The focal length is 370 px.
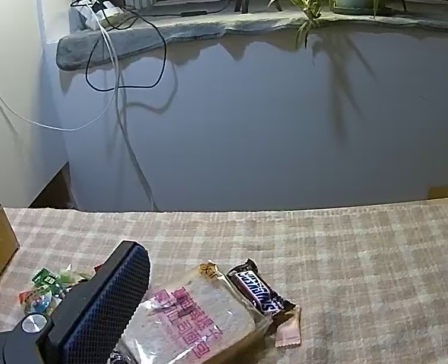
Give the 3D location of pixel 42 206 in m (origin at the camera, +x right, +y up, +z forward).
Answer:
(-0.493, -0.076, 0.894)

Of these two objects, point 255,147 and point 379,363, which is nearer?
point 379,363

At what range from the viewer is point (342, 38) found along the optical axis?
698 millimetres

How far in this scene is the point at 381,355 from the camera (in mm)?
261

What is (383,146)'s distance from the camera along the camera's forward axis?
0.805 meters

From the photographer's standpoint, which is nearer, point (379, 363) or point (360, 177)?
point (379, 363)

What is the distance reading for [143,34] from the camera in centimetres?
74.7

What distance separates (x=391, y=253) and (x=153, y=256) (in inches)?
10.58

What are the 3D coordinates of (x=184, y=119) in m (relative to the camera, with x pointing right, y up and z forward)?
(-0.094, 0.143, 0.839)

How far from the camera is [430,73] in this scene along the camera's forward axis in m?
0.699

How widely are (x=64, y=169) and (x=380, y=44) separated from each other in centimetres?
86.2

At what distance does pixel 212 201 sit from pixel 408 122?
526 mm

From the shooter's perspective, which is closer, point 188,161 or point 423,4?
point 188,161

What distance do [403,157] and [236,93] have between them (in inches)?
17.12

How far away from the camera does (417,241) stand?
371 millimetres

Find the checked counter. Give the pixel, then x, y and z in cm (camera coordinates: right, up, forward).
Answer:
(384, 273), at (16.2, -9.9, 34.2)

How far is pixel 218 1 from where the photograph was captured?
1.384 metres

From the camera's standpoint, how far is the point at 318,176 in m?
0.866
